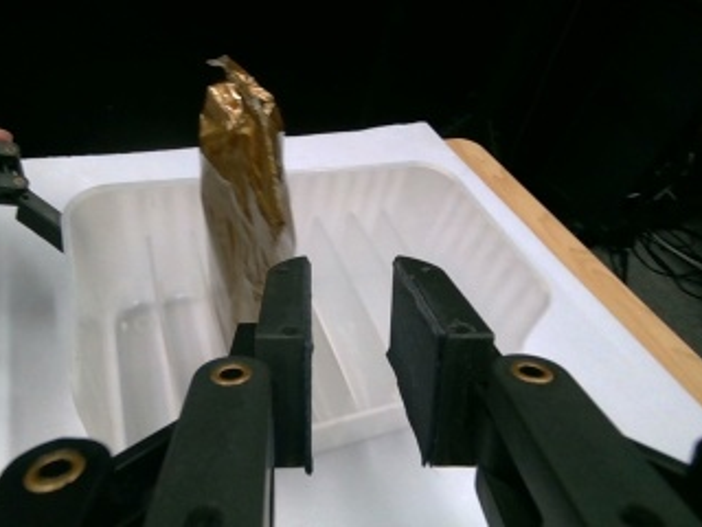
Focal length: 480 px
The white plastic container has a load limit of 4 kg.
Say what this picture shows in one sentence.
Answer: An open black gripper is in front of a white plastic container that has a shiny gold packet standing in it.
Tell me the distance from the viewpoint to the spot at pixel <514, 146>. [centimetres] Roughly is fine.
Answer: 148
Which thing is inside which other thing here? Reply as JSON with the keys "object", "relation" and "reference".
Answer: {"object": "gold packet", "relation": "in", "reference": "white plastic container"}
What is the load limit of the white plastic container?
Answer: 4 kg
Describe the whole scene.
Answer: A white plastic container with ridges sits on a white surface, with a crinkled gold and whitish packet standing upright in it. The two black jaws of a gripper reach in from the bottom of the view. The background is dark, with a wooden edge and some cables on the right.
